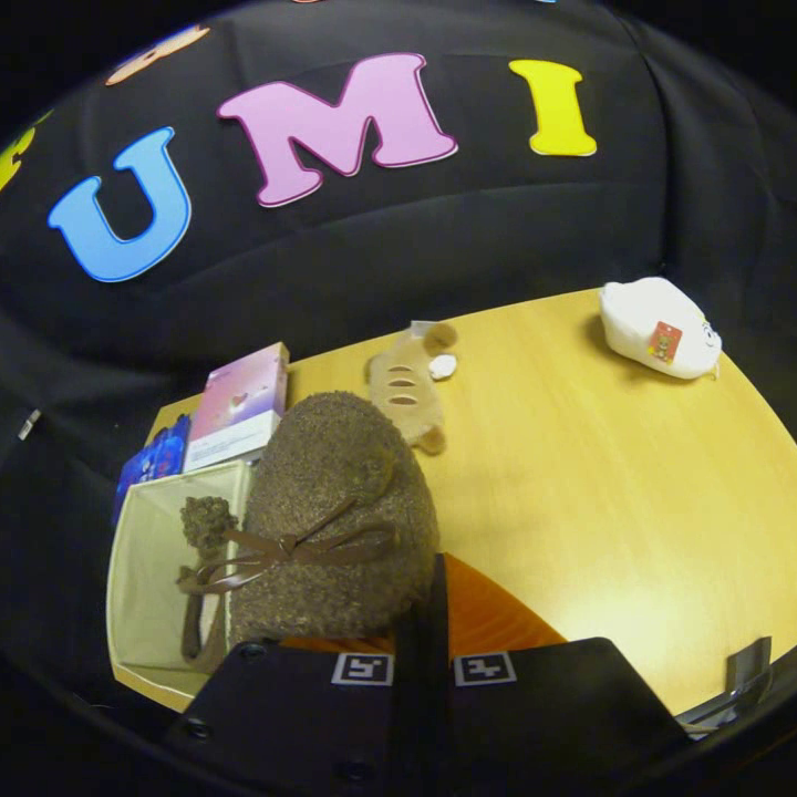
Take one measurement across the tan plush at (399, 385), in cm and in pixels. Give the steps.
True size ≈ 9.7 cm
Edges: (367, 382), (437, 389)
Size in pixels = sqrt((437 - 367)^2 + (389 - 382)^2) = 70 px
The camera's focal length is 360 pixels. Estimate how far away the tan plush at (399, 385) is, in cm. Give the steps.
Distance = focal length * true size / size in pixels = 360 * 9.7 / 70 = 49.9 cm
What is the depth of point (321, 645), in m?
0.075
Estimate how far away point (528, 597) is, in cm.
30.9
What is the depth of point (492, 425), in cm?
47.3
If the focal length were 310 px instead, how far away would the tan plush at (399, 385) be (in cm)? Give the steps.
Distance = focal length * true size / size in pixels = 310 * 9.7 / 70 = 43.0 cm
